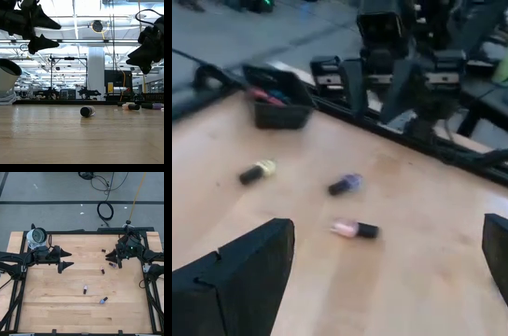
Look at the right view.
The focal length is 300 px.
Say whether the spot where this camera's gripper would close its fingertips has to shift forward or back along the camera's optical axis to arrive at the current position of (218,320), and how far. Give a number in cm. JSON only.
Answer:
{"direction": "back", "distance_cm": 4.8}

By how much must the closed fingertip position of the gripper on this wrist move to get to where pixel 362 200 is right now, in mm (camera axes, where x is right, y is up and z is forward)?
(16, -28, 339)

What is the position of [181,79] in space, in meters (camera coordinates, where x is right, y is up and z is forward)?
(-1.177, 0.658, 2.330)

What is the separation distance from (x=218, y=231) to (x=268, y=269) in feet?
0.92

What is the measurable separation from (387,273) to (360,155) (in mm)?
245

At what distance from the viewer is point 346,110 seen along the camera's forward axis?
63.7 cm

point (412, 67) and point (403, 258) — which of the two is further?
point (403, 258)

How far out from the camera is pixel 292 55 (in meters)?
3.39

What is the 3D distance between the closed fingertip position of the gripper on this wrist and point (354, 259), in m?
0.26

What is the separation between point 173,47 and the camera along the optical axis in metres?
2.72

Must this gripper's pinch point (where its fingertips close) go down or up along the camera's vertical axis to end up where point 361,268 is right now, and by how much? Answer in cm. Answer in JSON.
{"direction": "down", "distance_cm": 9.6}

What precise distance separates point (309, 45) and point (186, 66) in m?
1.80

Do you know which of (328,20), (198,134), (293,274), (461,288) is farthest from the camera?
(328,20)

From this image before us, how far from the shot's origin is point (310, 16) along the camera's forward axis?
16.969ft

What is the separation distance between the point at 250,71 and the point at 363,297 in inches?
18.32

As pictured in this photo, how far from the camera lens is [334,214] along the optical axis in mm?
406

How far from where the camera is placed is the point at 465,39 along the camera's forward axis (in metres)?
0.53

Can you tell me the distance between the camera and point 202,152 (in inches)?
17.10

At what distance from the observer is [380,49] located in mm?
353

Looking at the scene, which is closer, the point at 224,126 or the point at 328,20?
the point at 224,126

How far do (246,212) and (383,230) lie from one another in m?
0.18

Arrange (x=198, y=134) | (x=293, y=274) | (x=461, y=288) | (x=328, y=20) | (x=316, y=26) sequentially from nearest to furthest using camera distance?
(x=293, y=274), (x=461, y=288), (x=198, y=134), (x=316, y=26), (x=328, y=20)

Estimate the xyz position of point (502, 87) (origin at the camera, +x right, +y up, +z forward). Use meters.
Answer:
(0.557, 0.276, 0.998)

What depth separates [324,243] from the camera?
36.3 cm

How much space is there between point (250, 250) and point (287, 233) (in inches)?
0.80

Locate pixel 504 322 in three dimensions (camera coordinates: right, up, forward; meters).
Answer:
(0.193, -0.181, 0.338)

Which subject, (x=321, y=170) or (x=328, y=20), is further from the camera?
(x=328, y=20)
